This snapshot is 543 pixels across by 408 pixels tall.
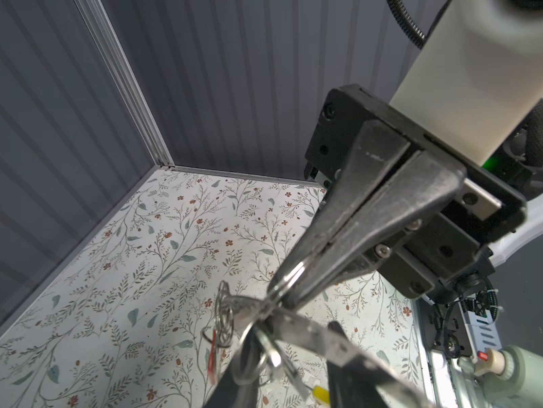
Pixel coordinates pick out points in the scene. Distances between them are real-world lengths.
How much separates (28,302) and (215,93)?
56.1 cm

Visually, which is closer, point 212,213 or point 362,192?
point 362,192

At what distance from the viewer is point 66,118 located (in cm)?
53.8

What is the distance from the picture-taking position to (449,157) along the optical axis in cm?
9.0

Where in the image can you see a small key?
(284,367)

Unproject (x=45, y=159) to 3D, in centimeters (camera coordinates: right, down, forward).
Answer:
(-45.7, -8.5, 51.4)

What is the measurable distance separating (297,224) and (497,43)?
491mm

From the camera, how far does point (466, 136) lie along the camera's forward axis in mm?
94

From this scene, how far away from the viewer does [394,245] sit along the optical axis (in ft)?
0.342

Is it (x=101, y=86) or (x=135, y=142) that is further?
(x=135, y=142)

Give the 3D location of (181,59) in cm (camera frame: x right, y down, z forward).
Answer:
(-21.4, -32.4, 57.3)

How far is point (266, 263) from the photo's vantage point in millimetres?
487

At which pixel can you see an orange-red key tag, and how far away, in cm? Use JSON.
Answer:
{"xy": [213, 353], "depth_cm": 36.5}

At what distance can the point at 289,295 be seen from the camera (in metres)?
0.070

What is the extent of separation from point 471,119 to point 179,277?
511 mm

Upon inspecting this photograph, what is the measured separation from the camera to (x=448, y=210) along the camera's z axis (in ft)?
0.344

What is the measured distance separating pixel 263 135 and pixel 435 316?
0.548m

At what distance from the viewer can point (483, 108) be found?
0.083 metres

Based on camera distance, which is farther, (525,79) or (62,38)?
(62,38)
